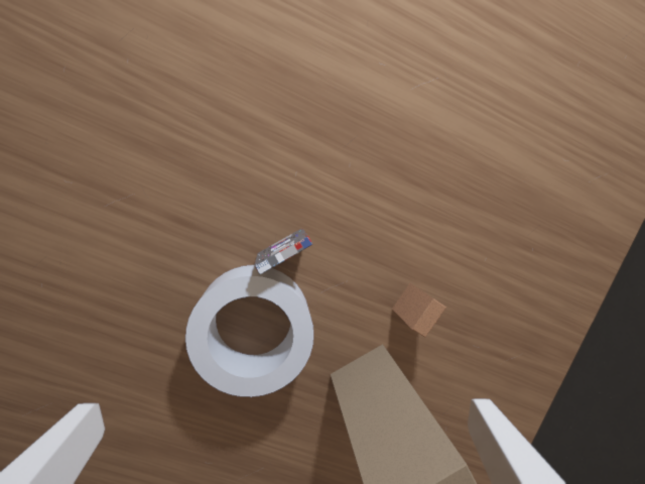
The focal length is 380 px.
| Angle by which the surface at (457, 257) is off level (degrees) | 0 |
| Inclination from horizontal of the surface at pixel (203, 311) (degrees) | 0 |
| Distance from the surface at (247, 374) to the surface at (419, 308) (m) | 0.171 |
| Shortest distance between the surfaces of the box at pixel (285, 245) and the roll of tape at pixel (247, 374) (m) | 0.005 |
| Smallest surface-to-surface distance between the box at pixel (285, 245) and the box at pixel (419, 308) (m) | 0.119 |
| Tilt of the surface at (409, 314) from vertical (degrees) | 0 |
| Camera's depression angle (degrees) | 80 |
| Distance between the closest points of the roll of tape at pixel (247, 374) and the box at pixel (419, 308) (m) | 0.088 |
